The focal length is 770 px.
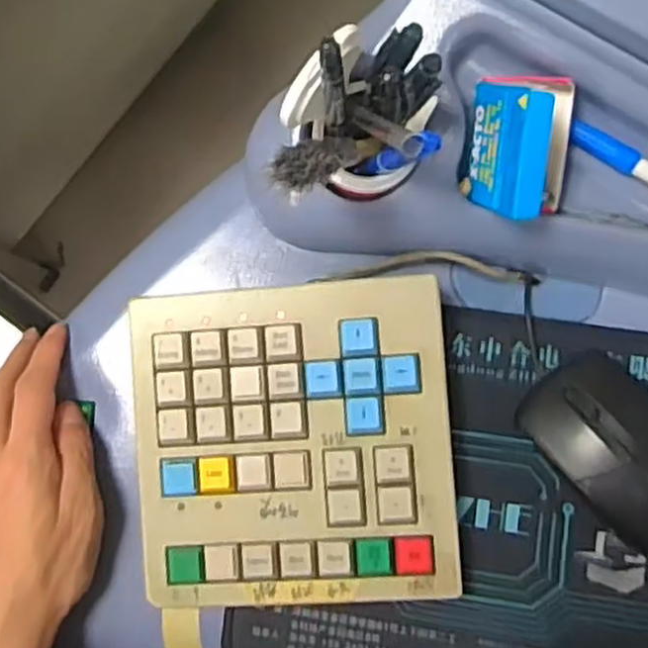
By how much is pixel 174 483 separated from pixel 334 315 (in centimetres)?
11.6

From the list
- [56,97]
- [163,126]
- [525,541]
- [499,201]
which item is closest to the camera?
[499,201]

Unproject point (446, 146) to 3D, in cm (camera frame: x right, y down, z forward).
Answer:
(5.9, -8.5, 37.0)

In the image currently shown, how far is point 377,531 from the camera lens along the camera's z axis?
370 millimetres

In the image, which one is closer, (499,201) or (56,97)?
(499,201)

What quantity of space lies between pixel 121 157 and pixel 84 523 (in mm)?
900

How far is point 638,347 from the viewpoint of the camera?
1.310ft

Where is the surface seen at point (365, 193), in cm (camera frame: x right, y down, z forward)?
(2.0, -6.4, 38.0)

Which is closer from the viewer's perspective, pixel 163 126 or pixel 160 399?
pixel 160 399

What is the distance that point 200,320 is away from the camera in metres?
0.380

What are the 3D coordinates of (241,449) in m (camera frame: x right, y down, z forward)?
(-0.041, 0.062, 0.376)

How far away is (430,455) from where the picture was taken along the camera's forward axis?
0.372 m

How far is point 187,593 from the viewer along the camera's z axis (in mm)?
378

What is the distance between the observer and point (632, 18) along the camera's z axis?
1.138ft

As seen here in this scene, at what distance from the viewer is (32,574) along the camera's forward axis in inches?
14.42

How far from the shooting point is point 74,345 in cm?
41.9

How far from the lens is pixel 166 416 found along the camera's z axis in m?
0.377

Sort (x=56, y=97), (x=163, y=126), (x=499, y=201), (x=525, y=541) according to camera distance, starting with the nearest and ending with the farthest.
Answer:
(x=499, y=201) < (x=525, y=541) < (x=56, y=97) < (x=163, y=126)

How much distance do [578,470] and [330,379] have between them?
124 millimetres

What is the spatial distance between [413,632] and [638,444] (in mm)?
145

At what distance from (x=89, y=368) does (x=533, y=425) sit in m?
0.238

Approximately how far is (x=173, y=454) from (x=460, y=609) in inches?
6.45

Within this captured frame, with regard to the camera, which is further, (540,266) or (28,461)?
(540,266)
